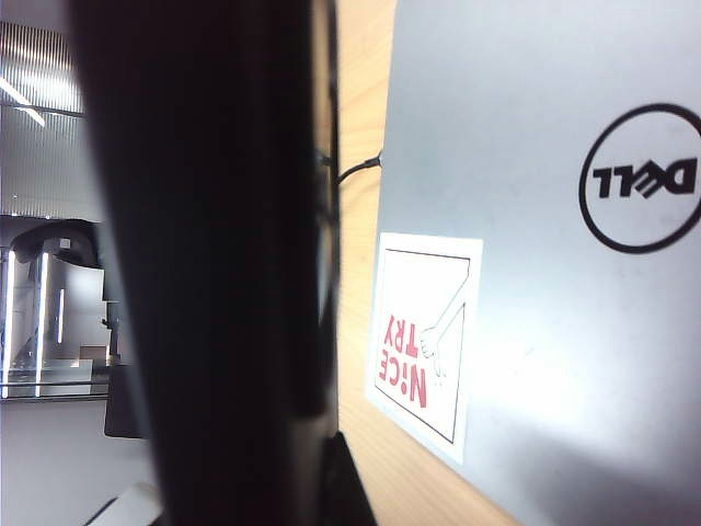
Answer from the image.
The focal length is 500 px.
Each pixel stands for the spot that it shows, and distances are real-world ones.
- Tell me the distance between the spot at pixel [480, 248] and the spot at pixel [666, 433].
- Roughly 3.6 inches.
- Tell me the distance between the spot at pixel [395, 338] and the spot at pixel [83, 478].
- Roughly 136.3 inches.
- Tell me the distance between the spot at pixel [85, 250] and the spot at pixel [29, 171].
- Roughly 155.4 inches.
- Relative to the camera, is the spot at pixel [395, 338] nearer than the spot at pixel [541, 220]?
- No
